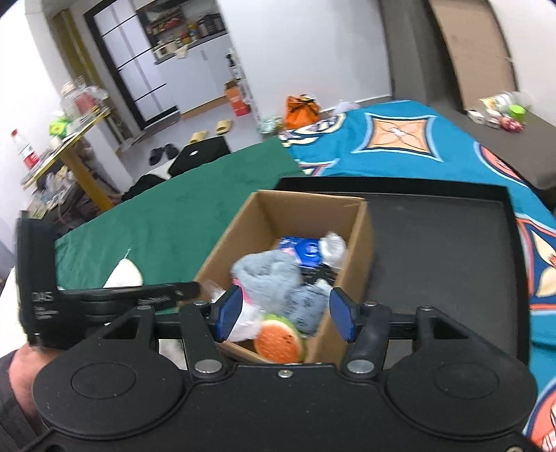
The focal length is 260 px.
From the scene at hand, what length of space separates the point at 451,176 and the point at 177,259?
528mm

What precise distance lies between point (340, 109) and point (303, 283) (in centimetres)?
130.0

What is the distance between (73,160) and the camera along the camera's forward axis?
0.86 metres

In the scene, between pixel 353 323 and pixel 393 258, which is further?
pixel 393 258

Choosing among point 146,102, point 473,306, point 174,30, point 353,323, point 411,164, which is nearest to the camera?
point 353,323

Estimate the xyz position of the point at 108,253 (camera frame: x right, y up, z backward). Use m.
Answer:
(-0.442, -0.063, -0.539)

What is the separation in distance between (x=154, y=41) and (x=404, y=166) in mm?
3041

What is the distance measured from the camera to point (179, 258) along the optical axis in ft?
1.49

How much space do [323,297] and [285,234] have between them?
0.14 metres

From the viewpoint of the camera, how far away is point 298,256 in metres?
0.33

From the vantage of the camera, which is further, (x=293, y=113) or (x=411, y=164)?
(x=293, y=113)

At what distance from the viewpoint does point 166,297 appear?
0.17 m

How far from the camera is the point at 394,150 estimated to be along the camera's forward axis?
1.587 ft

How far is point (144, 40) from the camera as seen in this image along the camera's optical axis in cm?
204.7

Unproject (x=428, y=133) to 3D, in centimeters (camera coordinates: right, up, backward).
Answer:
(31.6, 21.1, -48.1)

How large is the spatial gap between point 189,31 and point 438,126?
9.124 feet

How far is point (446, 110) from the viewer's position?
0.60 meters

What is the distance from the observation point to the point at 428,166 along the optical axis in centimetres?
42.5

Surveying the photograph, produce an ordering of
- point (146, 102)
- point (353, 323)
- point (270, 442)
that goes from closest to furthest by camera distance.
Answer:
point (270, 442) → point (353, 323) → point (146, 102)

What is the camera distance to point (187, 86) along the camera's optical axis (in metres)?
2.21

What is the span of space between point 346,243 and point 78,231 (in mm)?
850

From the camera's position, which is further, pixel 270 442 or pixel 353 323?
pixel 353 323

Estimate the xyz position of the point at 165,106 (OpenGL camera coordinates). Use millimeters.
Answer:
(-1476, 1511, -2694)
